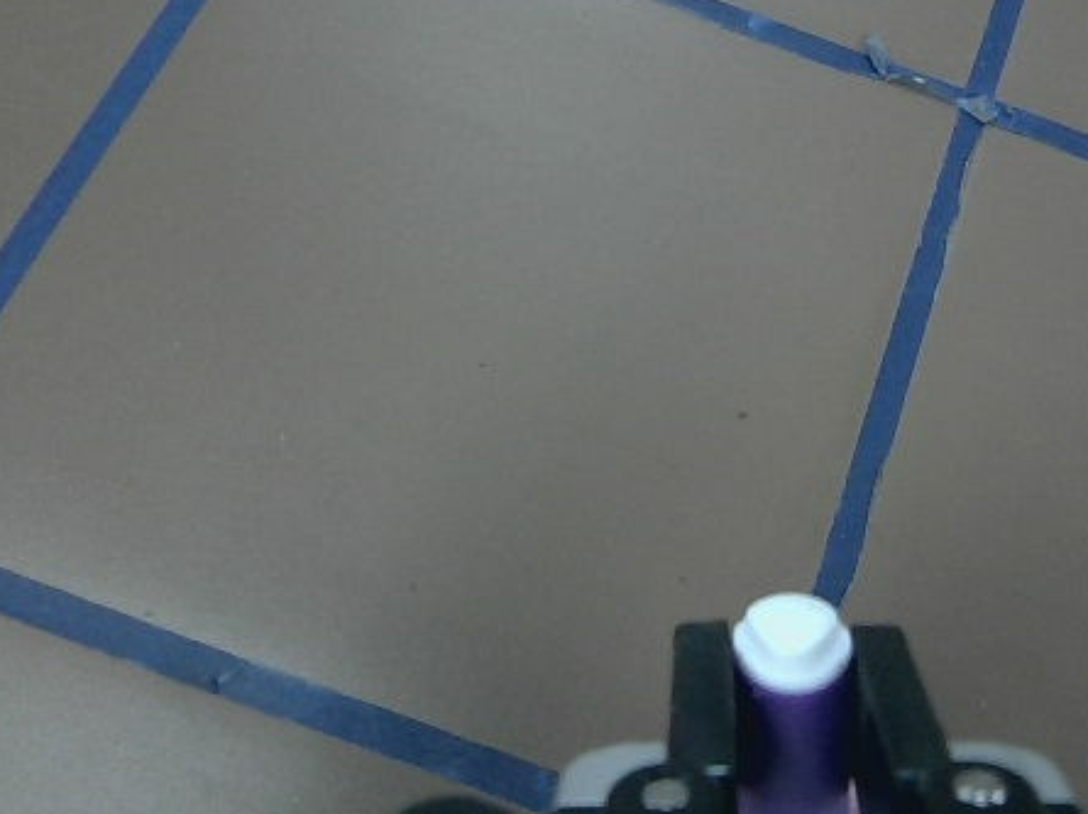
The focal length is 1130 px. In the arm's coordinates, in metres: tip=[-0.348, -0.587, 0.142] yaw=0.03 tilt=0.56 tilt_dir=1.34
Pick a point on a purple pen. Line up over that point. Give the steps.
Purple pen: at (788, 639)
Spot straight below the gripper: (789, 694)
Error right in the image ≈ -0.005 m
Error up in the image ≈ 0.005 m
Image right, in the arm's axes = (cos(yaw), sin(yaw)) = (cos(0.03), sin(0.03)) = (1.000, 0.030)
Image up, in the arm's axes = (-sin(yaw), cos(yaw)) = (-0.030, 1.000)
Move = error right * image right + error up * image up = -0.005 * (1.000, 0.030) + 0.005 * (-0.030, 1.000) = (-0.005, 0.005) m
New position = tip + move = (-0.348, -0.587) + (-0.005, 0.005) = (-0.353, -0.582) m
Length of the move = sqrt((-0.005)^2 + 0.005^2) = 0.007 m
Lined up already (within 0.02 m)? 0.007 < 0.02, so yes
